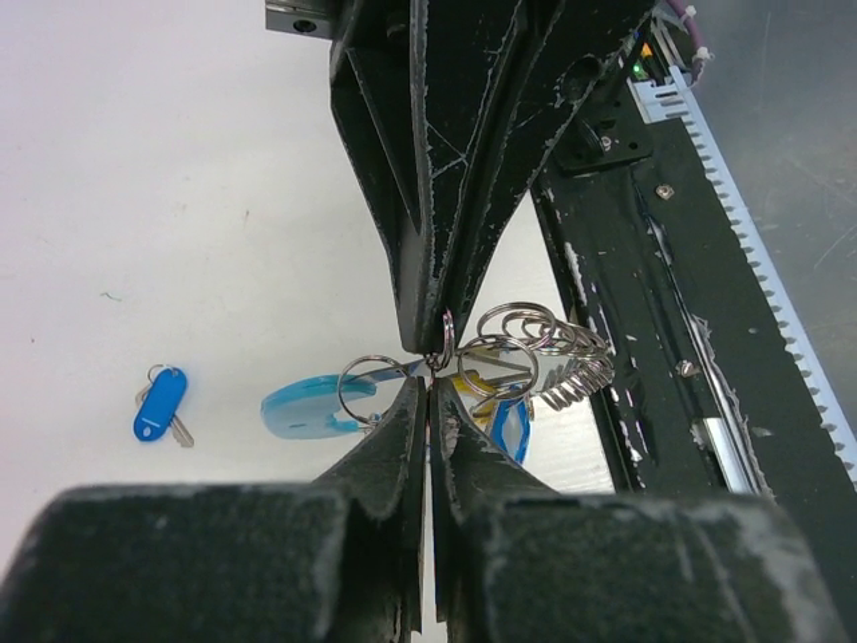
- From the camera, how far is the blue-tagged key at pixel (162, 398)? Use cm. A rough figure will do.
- 33 centimeters
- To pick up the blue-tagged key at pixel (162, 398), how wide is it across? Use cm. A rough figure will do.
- 2 centimeters
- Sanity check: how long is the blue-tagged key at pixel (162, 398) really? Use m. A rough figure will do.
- 0.05 meters
